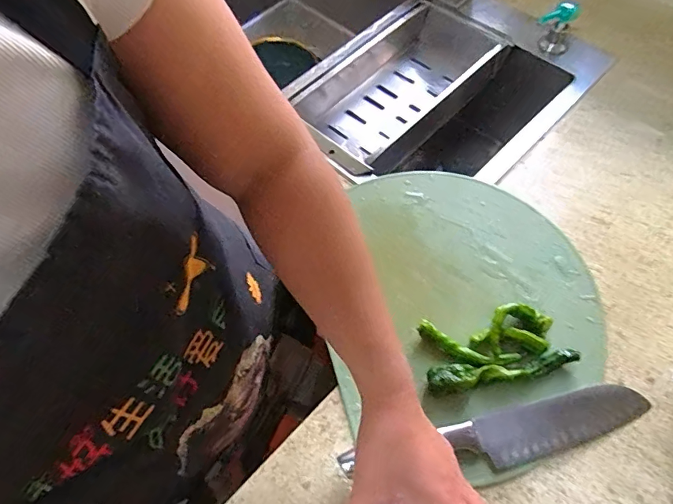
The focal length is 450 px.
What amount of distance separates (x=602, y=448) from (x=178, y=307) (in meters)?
0.402

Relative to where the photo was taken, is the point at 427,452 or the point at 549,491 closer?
the point at 427,452

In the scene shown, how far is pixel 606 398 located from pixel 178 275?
0.414 metres

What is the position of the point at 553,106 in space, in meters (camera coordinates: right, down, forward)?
(0.299, -0.200, 0.624)

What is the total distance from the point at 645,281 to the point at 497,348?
194 mm

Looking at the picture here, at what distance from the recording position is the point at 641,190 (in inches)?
21.68

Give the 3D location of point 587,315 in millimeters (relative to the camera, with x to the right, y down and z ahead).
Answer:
(263, 67, 475)

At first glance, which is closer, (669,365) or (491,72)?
(669,365)

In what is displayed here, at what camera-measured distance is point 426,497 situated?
30.4 cm

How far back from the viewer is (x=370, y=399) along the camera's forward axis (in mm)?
330

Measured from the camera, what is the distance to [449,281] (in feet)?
1.656

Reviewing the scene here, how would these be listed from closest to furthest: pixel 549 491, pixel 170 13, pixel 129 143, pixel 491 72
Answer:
pixel 129 143
pixel 170 13
pixel 549 491
pixel 491 72

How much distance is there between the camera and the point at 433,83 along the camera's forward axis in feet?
2.415

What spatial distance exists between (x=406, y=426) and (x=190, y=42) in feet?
0.924

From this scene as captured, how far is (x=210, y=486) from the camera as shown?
21.28 inches

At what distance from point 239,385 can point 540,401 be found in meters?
0.279

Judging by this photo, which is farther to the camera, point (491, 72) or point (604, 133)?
point (491, 72)

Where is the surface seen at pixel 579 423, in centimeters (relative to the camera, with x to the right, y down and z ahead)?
(22.7, 16.1, 42.4)

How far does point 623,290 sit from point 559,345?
0.110 meters

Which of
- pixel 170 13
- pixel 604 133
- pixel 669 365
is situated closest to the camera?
pixel 170 13

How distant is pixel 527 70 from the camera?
0.671 meters

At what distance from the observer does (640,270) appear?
19.79 inches

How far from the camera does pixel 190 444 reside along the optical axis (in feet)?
1.198
